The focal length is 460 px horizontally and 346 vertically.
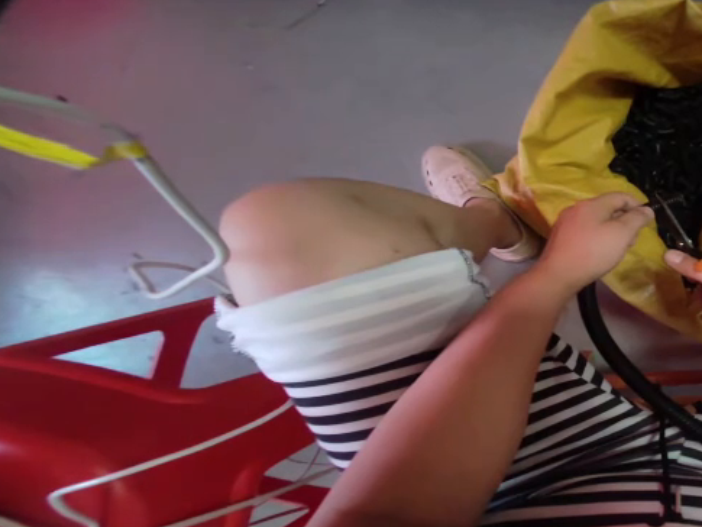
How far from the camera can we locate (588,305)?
1.115ft

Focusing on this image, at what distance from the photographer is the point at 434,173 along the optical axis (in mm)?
796

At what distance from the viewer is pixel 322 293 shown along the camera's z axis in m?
0.333

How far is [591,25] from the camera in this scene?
1.593 feet

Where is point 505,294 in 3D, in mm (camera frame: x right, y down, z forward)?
(91, 27, 323)

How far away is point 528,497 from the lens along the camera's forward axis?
29.9 centimetres

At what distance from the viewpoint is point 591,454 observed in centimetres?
30.7

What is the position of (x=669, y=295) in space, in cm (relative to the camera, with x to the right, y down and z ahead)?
(31.9, 4.3, 44.1)

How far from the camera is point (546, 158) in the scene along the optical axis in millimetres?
528

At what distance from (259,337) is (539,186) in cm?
30.9

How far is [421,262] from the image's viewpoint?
34.8 centimetres

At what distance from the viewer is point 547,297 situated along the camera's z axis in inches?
12.29

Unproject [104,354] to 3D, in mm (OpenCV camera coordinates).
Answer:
(-383, 222, 1181)
